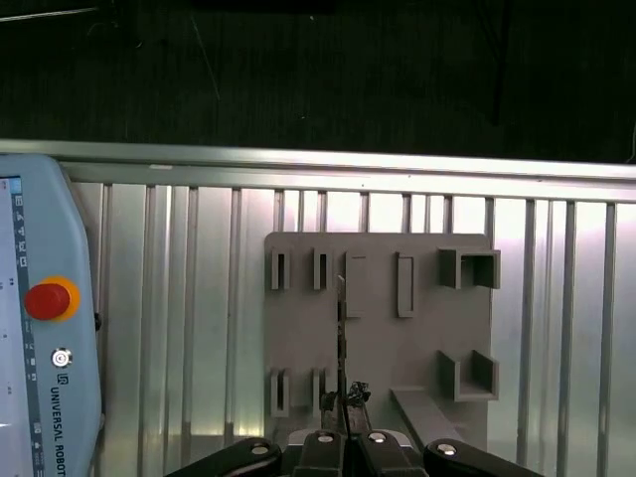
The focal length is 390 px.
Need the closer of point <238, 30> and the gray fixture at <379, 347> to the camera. The gray fixture at <379, 347>.
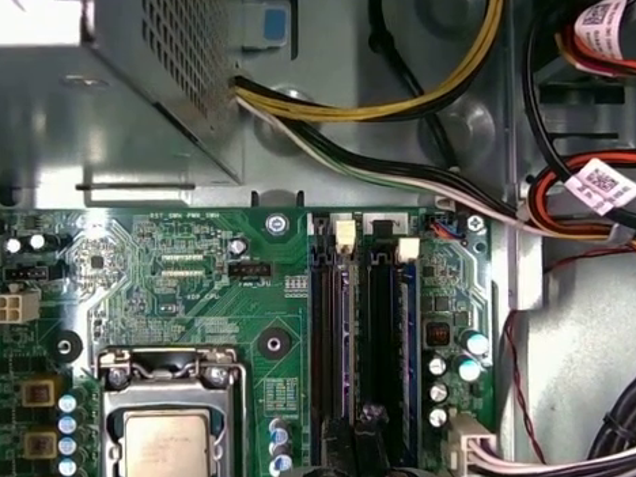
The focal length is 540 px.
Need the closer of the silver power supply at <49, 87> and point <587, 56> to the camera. The silver power supply at <49, 87>.
